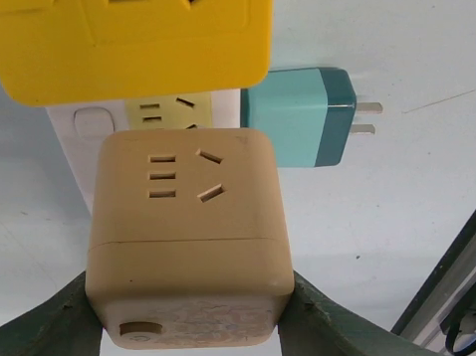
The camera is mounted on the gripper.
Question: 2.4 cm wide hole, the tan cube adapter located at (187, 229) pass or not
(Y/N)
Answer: N

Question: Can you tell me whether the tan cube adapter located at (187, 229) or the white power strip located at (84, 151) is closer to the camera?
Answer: the tan cube adapter

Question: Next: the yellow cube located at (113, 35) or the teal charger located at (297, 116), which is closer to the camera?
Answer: the yellow cube

